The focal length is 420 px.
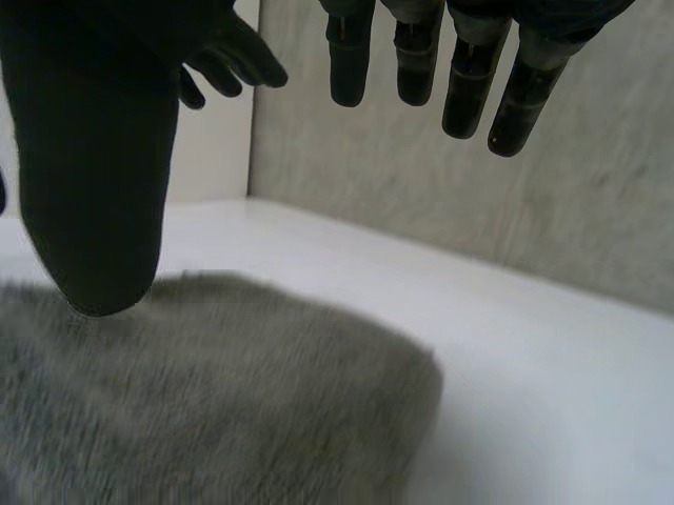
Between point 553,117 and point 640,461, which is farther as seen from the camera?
point 553,117

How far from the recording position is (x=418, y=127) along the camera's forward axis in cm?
68.0

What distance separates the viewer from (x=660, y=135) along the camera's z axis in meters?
0.491

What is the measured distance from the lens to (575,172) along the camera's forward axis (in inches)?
21.71

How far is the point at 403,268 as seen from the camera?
1.865 feet

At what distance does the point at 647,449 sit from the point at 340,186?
2.021 feet

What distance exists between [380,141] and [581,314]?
417mm

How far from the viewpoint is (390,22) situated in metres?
0.683

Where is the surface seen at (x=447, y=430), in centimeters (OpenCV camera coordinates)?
(7.2, 11.5, 26.0)

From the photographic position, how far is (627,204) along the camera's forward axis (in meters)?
0.522

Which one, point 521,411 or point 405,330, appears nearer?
point 521,411

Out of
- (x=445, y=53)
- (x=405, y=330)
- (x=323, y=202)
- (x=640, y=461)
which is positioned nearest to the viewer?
(x=640, y=461)

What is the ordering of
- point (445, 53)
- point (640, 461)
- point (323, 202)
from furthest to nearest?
point (323, 202) > point (445, 53) > point (640, 461)

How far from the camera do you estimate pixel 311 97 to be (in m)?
0.807

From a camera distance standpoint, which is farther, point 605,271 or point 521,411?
point 605,271

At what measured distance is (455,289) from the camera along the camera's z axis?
511mm

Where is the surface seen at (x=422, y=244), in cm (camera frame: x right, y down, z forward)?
(15.2, -0.8, 70.6)

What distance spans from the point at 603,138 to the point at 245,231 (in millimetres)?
516

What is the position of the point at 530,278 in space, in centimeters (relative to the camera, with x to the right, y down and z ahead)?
(28.5, 4.2, 59.9)

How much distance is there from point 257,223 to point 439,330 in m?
0.418

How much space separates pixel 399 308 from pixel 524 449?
0.200 meters

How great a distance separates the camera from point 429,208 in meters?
0.689

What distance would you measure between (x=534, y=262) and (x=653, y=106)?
0.237 m
